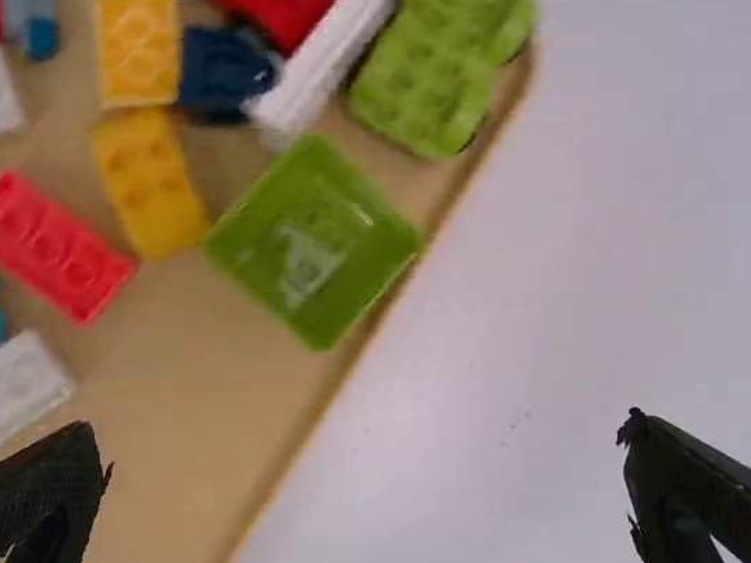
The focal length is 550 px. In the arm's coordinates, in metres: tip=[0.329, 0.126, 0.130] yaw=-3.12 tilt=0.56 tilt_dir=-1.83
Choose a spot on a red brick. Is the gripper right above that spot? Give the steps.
Red brick: at (46, 243)
Going straight down, the gripper lands at: (304, 355)
Gap right in the picture ≈ -0.108 m
Gap up in the picture ≈ 0.049 m
Picture right, in the arm's axes = (cos(yaw), sin(yaw)) = (cos(-3.12), sin(-3.12)) = (-1.000, -0.022)
Picture up, in the arm's axes = (-sin(yaw), cos(yaw)) = (0.022, -1.000)
Move = gap right × picture right + gap up × picture up = -0.108 × (-1.000, -0.022) + 0.049 × (0.022, -1.000) = (0.109, -0.047) m
Target = tip + move = (0.329, 0.126) + (0.109, -0.047) = (0.438, 0.079) m
Length of the move = √(0.109² + (-0.047)²) = 0.119 m
Lined up (within 0.02 m)? 0.119 ≥ 0.02, so no
